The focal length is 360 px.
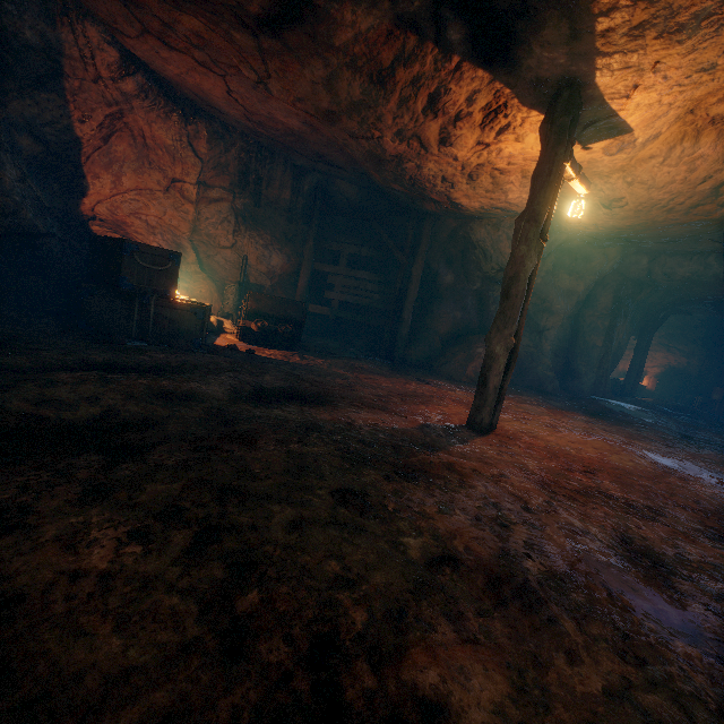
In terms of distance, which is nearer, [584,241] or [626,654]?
[626,654]

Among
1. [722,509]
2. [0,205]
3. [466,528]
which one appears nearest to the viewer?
[466,528]

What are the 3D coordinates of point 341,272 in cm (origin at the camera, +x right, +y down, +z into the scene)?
(-66, -285, 1146)

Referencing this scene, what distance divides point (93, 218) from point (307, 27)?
7.20 metres

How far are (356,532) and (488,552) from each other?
84cm

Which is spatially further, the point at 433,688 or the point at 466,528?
the point at 466,528

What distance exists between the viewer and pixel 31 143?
23.6 ft

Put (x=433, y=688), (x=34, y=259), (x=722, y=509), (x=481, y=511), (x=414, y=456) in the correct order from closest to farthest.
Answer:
(x=433, y=688) → (x=481, y=511) → (x=414, y=456) → (x=722, y=509) → (x=34, y=259)

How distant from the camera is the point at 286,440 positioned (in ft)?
10.3

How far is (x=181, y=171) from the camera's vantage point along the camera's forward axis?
942cm

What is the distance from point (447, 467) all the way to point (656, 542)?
5.84 feet

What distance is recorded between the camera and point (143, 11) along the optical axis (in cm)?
545

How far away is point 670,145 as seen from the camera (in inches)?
244

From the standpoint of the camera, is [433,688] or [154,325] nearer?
[433,688]

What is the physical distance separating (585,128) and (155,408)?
24.1ft

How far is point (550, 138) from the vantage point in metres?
4.82

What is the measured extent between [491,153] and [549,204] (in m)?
2.53

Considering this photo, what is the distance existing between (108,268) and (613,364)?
59.5 ft

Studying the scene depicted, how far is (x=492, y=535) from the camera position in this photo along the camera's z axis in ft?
8.01

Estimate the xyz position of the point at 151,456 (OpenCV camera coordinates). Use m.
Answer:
(-1.49, 0.67, 2.56)

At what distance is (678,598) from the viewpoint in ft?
7.61

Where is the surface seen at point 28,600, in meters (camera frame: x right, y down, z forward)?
(-1.26, 0.90, 1.37)

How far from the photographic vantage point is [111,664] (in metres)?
1.22
